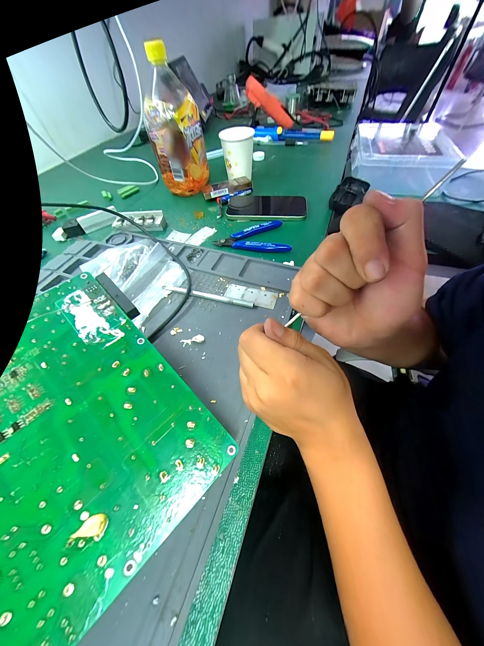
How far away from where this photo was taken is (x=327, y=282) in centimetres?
13.7

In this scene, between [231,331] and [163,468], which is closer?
[163,468]

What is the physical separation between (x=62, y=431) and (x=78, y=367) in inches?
1.82

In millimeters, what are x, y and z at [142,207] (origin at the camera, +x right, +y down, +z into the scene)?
(-214, -248, 452)

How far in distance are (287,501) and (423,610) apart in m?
0.228

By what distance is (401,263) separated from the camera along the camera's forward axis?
13.3 centimetres

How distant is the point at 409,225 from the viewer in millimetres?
126

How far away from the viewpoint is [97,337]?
181 mm

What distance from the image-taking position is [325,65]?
1.267 metres

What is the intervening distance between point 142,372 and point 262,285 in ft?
0.601

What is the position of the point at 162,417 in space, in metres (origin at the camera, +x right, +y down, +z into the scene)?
(-0.060, 0.072, 0.160)

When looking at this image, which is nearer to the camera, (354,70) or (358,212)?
(358,212)

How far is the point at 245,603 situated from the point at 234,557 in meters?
0.220

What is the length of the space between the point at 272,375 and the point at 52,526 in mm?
161

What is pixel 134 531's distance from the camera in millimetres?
130

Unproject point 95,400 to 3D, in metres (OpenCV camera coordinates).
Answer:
(-0.111, 0.059, 0.160)

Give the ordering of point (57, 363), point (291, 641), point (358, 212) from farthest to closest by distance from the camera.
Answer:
point (291, 641)
point (57, 363)
point (358, 212)

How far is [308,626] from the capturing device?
0.244 metres

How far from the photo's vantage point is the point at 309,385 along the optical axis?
143mm

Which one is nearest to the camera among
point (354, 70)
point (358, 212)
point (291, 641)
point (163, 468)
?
point (358, 212)

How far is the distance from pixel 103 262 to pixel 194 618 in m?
0.380

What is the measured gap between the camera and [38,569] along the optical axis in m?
0.118
